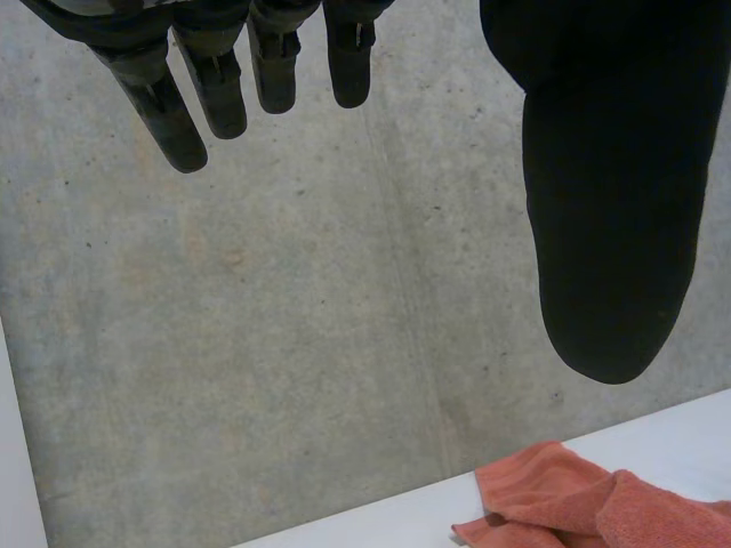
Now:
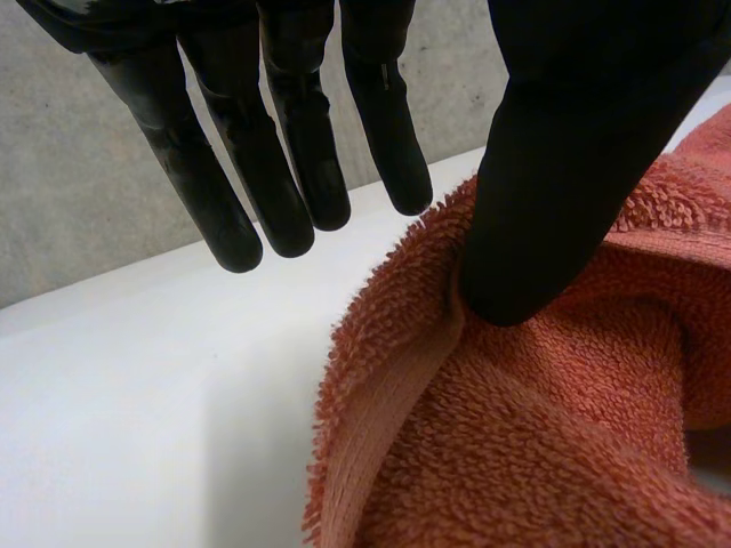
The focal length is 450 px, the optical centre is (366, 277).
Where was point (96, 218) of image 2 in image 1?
[195, 503]
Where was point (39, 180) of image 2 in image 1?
[156, 467]
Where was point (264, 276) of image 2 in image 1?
out of view
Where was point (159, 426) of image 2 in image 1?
out of view
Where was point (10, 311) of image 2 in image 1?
out of view
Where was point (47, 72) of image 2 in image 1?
[188, 378]
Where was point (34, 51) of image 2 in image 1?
[183, 362]
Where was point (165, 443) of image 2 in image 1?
out of view
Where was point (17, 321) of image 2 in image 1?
out of view
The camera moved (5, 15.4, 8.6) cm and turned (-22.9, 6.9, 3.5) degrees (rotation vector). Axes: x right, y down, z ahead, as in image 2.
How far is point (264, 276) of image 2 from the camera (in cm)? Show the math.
In image 1: out of view, so can't triangulate
Depth by eye: about 44.8 cm
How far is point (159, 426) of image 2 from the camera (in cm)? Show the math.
In image 1: out of view, so can't triangulate
Depth by eye: about 25.6 cm
